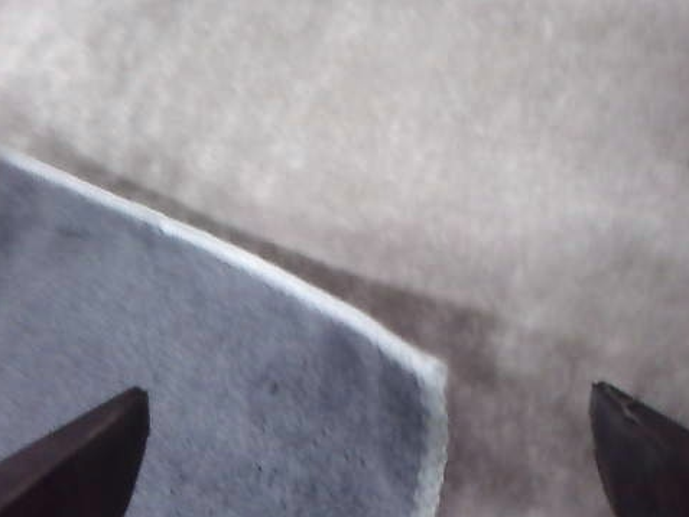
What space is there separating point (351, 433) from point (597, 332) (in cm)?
6.7

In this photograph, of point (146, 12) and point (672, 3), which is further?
point (146, 12)

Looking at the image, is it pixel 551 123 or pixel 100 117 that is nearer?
pixel 551 123

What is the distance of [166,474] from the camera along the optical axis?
19.8 cm

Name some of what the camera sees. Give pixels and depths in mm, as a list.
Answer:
- cloth (184, 384): 207 mm

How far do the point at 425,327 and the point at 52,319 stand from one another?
0.15 metres

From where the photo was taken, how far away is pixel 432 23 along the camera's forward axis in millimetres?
204

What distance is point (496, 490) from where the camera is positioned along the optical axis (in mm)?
148

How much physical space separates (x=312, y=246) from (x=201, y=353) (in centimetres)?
4.9

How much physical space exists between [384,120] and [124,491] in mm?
132

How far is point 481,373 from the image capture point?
159mm

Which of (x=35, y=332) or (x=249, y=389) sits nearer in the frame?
(x=249, y=389)

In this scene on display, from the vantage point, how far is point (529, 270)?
161 mm

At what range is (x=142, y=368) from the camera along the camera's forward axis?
0.22 metres

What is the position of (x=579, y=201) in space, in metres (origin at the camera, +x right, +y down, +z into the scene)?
(0.058, -0.014, 0.160)

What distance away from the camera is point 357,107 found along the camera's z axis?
0.684 feet

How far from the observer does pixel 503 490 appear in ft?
0.48

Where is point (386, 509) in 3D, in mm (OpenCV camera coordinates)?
(10, 61, 160)
